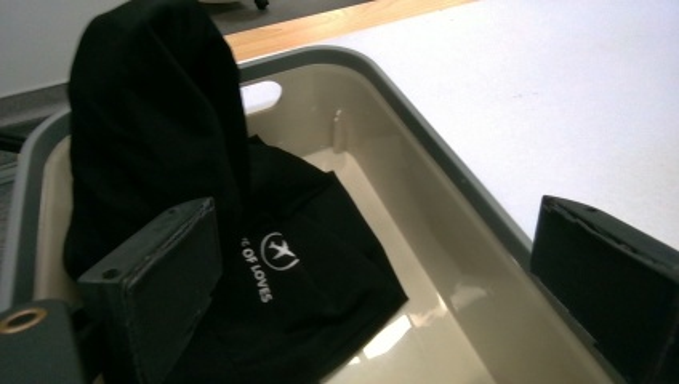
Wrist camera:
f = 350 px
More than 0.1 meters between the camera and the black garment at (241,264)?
yes
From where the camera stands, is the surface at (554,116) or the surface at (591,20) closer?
Looks like the surface at (554,116).
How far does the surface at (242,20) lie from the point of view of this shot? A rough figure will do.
The camera is 1.60 meters from the surface at (242,20).
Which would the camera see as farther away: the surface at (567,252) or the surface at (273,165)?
The surface at (273,165) is the more distant one.
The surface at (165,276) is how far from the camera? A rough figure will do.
I'd say 0.07 meters.
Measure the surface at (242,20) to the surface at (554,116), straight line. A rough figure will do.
I get 1.61 meters.
